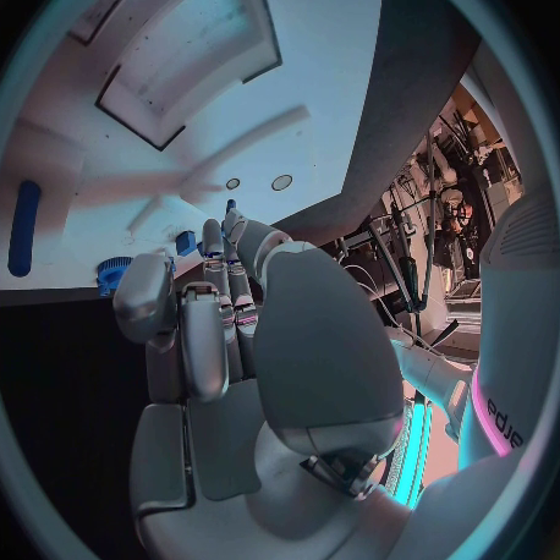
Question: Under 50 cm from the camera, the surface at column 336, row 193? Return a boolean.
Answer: true

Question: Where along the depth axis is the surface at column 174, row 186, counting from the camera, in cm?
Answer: ~10.8 cm

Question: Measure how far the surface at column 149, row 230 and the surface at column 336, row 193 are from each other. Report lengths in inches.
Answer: ~10.5 in

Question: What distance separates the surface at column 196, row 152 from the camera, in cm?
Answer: ~9.2 cm

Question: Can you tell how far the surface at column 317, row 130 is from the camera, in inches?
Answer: ~4.6 in

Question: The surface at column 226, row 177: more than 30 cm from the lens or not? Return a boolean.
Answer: false

